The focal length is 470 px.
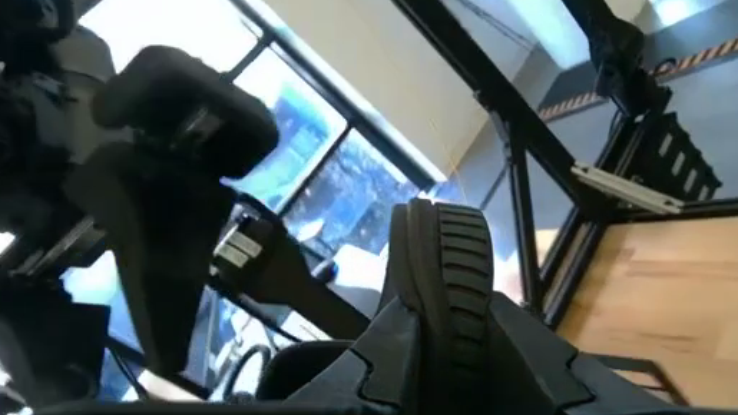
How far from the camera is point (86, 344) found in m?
0.221

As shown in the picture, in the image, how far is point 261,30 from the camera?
138.05 inches

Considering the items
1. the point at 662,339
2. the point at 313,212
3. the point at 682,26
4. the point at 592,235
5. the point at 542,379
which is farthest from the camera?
the point at 313,212

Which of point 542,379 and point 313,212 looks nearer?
point 542,379

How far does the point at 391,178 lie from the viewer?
12.123 ft

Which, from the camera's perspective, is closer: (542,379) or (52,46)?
(542,379)

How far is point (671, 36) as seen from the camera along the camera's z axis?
2.593m

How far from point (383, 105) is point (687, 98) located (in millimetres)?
1957

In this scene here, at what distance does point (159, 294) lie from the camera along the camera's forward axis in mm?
185

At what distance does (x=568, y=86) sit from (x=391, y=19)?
1373 millimetres

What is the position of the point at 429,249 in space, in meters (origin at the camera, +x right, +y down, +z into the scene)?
(0.014, 0.009, 0.102)

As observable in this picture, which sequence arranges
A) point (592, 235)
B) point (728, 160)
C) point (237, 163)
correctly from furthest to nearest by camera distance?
point (728, 160) > point (592, 235) > point (237, 163)

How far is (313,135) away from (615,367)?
3244 mm

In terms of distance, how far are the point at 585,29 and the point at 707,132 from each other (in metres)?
1.546

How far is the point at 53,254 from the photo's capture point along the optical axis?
0.232 metres

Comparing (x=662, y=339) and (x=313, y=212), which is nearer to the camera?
(x=662, y=339)

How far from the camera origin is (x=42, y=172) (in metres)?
0.216

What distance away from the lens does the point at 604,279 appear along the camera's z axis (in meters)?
0.627

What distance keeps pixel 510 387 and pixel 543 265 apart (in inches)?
27.25

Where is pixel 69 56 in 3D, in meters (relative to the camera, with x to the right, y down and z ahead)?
(-0.147, -0.074, 0.243)

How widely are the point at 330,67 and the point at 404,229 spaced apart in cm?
342.4

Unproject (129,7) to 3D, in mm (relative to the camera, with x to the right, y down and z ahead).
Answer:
(-1581, -1324, 3272)

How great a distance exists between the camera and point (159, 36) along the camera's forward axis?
3321 mm
